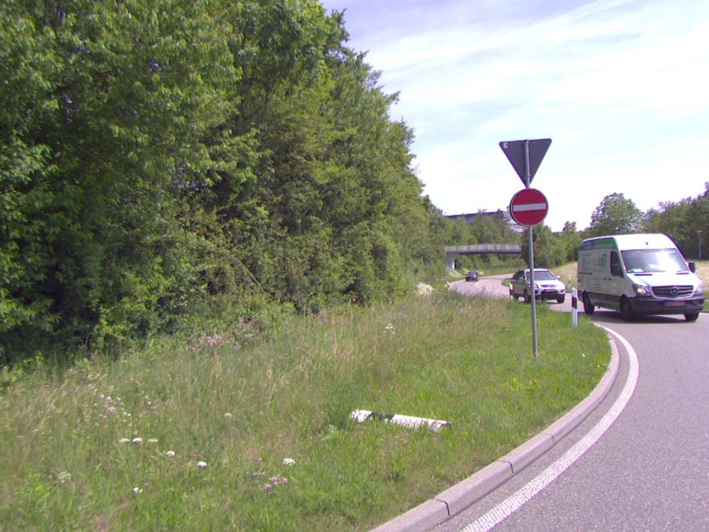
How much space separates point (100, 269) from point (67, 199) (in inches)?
72.6

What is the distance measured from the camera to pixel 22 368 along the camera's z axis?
28.5ft

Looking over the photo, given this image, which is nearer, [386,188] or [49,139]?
[49,139]

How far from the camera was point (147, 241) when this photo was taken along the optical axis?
1130 cm

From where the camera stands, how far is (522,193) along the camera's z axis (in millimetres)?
9642

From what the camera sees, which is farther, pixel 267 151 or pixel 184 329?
pixel 267 151

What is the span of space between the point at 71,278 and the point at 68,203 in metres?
1.34

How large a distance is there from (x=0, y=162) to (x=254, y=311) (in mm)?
8007

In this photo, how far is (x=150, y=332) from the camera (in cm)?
1064

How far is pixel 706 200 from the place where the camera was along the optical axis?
8067cm

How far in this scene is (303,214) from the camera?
63.1 feet

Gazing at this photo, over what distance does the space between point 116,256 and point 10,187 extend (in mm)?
2584

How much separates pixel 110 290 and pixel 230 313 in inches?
187

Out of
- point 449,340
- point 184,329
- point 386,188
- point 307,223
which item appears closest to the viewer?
point 449,340

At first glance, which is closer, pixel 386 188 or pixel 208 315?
pixel 208 315

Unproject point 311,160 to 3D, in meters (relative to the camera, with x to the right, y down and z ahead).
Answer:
(-1.56, -3.70, 21.56)

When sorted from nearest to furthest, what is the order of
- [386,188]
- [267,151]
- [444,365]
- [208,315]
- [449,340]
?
[444,365] < [449,340] < [208,315] < [267,151] < [386,188]

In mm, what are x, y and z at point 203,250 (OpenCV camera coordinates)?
(-3608, -352, 14060)

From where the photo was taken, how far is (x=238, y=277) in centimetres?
1654

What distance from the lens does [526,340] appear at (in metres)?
11.8

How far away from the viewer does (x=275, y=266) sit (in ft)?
58.2

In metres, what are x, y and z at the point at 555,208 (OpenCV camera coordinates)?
(3.21, -0.89, 9.69)

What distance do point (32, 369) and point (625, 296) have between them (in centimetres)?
1608
